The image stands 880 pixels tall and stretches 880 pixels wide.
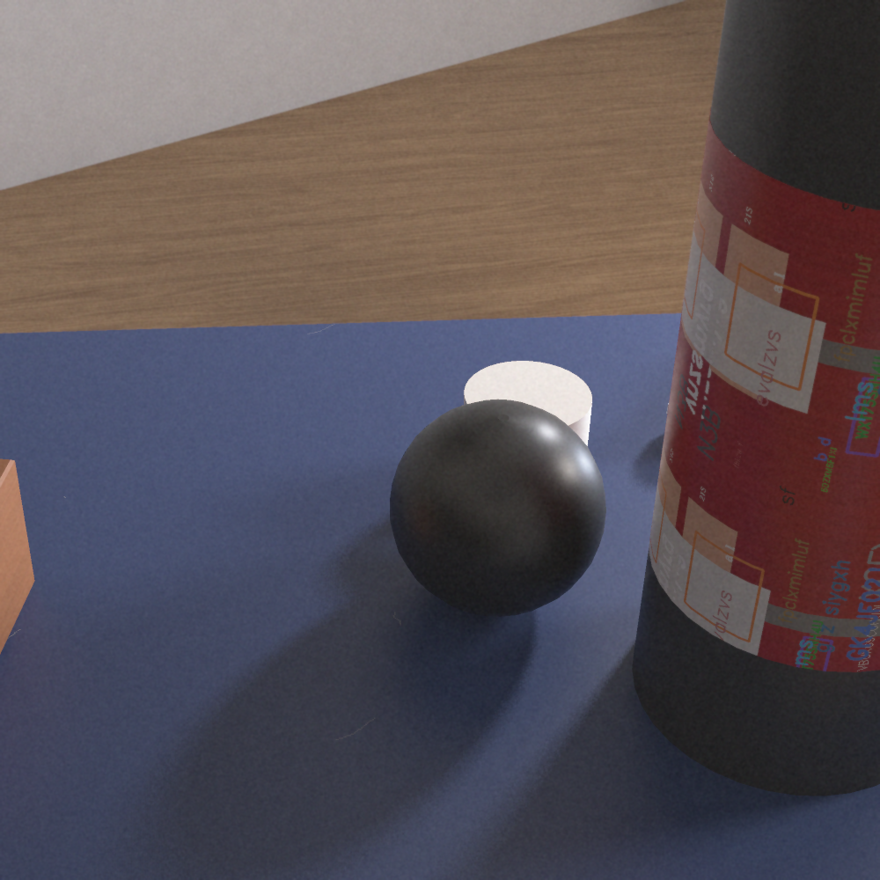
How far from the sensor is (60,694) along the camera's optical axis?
369 mm

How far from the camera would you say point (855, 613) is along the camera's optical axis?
1.040ft

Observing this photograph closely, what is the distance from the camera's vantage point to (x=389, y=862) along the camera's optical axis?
330 millimetres

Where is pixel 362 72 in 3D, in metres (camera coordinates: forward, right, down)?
(4.391, -0.230, -1.085)

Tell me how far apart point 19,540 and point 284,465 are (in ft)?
0.30

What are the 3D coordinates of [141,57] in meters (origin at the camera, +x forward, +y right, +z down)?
(3.885, -0.781, -0.999)

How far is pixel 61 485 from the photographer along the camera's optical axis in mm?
440

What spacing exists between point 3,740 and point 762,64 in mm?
232

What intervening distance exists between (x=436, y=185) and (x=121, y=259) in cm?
87.1

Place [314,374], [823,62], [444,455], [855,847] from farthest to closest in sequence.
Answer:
1. [314,374]
2. [444,455]
3. [855,847]
4. [823,62]

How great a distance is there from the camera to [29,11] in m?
3.62

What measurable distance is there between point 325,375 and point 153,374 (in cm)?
5.7

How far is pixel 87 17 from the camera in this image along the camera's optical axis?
3732mm

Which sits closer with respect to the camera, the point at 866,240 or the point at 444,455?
the point at 866,240

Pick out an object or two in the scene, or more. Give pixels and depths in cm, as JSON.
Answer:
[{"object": "ball", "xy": [497, 508], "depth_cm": 36.2}]

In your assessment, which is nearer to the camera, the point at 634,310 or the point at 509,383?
the point at 509,383

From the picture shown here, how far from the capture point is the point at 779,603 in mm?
320

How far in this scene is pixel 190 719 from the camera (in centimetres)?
36.4
